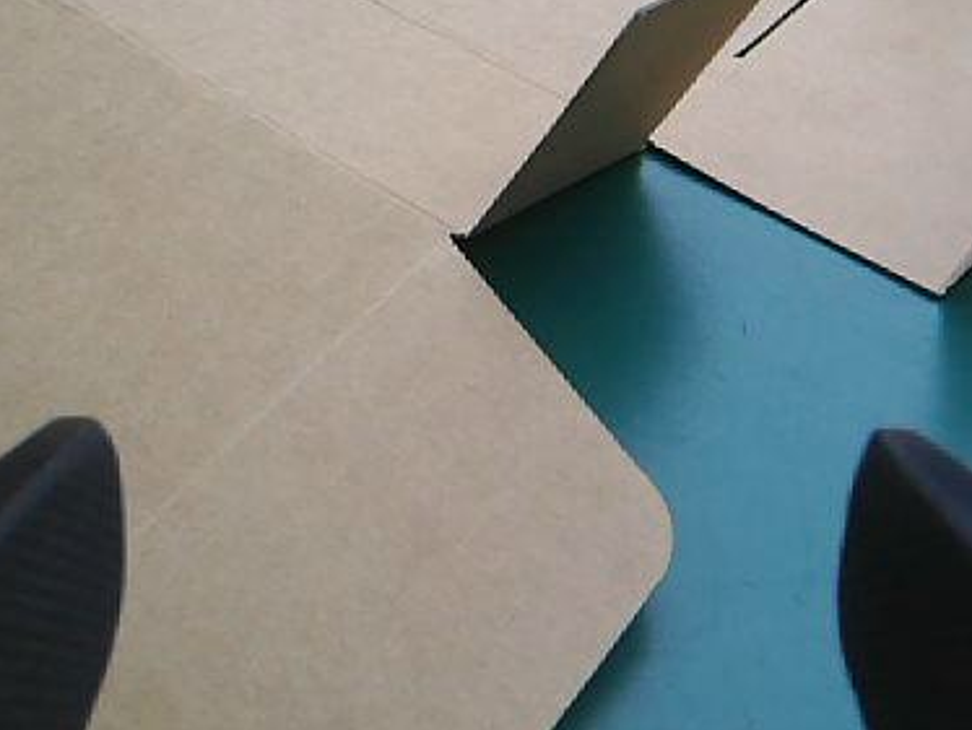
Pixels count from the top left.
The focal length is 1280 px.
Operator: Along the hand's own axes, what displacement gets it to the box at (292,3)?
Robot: 2.6 inches to the left, 1.3 inches down, 14.1 inches forward
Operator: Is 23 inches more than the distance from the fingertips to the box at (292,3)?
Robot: yes
